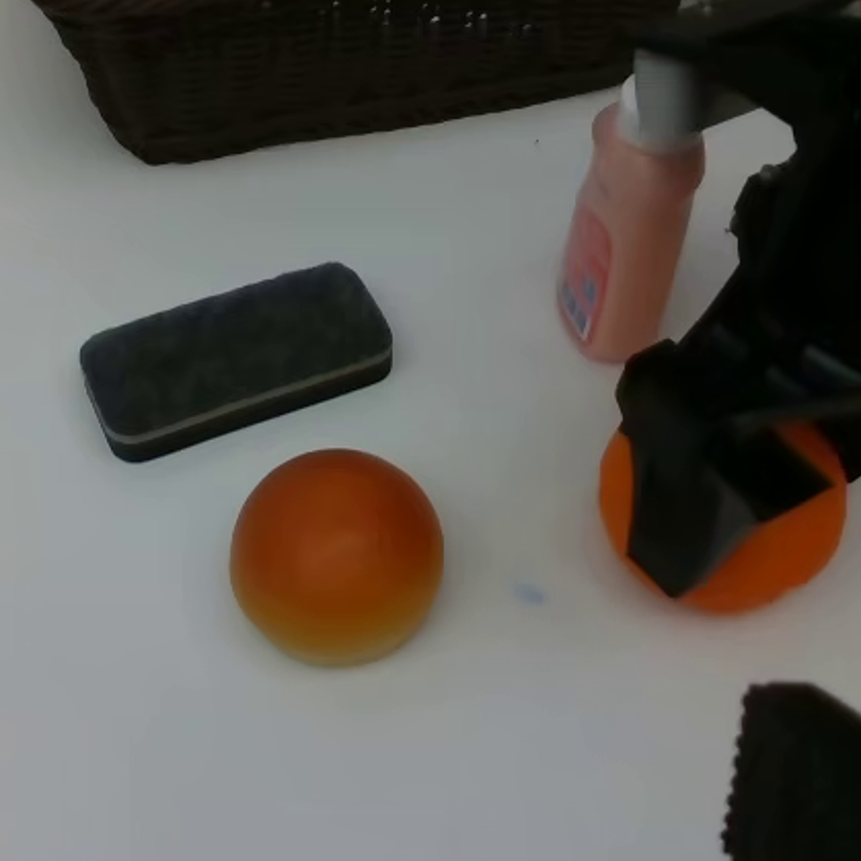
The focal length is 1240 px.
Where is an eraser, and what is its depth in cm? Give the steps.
Location: (237, 358)
Opposite edges: (93, 406), (380, 310)
Size in pixels = sqrt((380 - 93)**2 + (406 - 310)**2) = 303 px
Actual size ~ 11.3 cm
Distance = focal length * actual size / size in pixels = 1240 * 11.3 / 303 = 46.2 cm
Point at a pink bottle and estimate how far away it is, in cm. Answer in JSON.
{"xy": [627, 235], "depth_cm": 42.4}
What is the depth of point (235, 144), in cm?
53.8
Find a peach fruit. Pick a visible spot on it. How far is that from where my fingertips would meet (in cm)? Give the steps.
Where the fingertips would meet: pixel (357, 729), depth ~ 12.4 cm
Peach fruit: pixel (335, 553), depth ~ 37.6 cm
Forward = object depth - fingertip depth = 37.6 - 12.4 = 25.2 cm
Right of the fingertips ~ 0.1 cm
Down from the fingertips ~ 0.9 cm
Straight-line distance = sqrt(forward**2 + right**2 + down**2) = sqrt(25.2**2 + 0.1**2 + 0.9**2) = 25.2 cm
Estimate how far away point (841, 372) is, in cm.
32.4
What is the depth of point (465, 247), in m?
0.520
